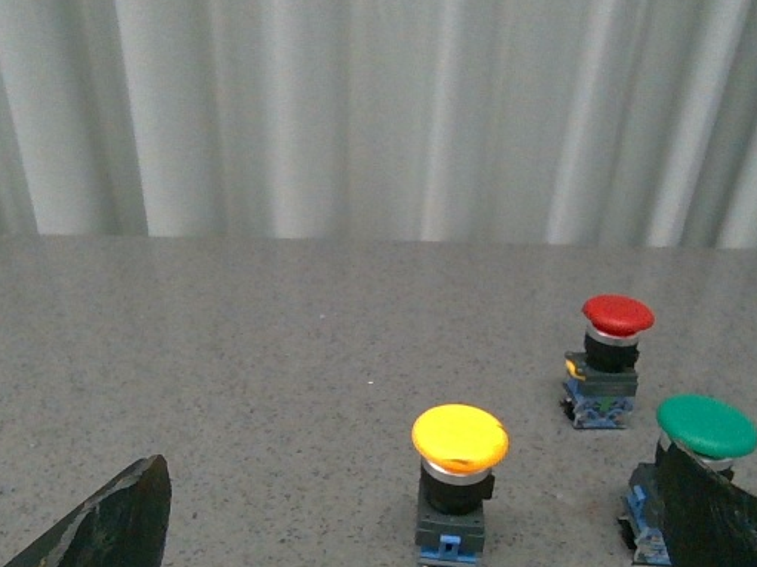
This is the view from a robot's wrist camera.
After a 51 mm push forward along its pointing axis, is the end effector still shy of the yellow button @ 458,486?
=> Yes.
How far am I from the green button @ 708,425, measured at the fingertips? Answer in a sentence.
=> The distance separating the green button @ 708,425 from the fingertips is 20.2 cm.
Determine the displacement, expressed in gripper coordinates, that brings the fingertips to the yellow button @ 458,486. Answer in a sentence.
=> The hand-frame displacement from the fingertips to the yellow button @ 458,486 is 3.4 cm right, 10.1 cm down and 9.9 cm forward.
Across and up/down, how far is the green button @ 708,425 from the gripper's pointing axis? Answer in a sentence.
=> The sideways and vertical offset from the gripper's axis to the green button @ 708,425 is 14.1 cm right and 8.6 cm down.
